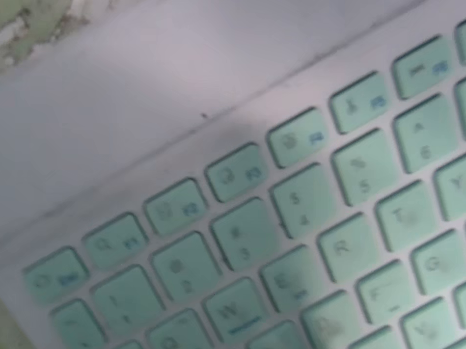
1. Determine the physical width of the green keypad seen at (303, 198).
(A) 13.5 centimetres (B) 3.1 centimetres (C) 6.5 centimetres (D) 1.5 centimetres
D
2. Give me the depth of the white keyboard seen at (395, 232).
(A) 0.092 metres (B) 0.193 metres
A
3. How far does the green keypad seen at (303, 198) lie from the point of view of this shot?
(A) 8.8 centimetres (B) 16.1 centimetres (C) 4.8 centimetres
A
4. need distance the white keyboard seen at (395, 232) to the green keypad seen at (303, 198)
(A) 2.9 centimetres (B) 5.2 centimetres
A
